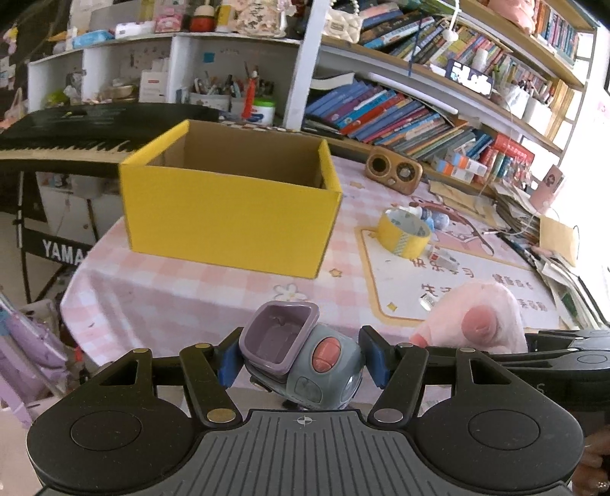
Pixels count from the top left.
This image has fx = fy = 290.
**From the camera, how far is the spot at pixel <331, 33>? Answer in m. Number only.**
0.560

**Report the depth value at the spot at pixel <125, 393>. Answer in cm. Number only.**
6.1

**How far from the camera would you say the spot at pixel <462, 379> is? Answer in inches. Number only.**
2.8

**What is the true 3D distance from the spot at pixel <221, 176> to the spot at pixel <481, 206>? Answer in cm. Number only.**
79.2

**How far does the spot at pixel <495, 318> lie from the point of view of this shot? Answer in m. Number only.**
0.142

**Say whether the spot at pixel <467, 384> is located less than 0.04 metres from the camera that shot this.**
nope

